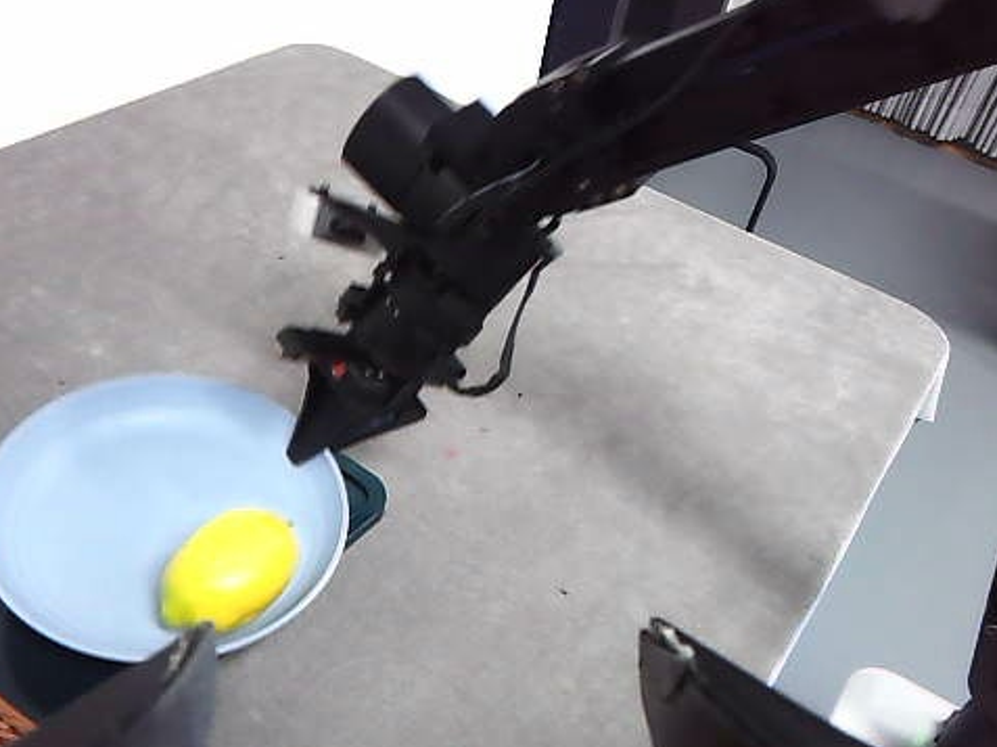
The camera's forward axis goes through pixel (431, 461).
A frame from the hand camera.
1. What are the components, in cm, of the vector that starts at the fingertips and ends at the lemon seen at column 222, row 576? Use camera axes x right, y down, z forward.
(-11.1, 3.4, 37.2)
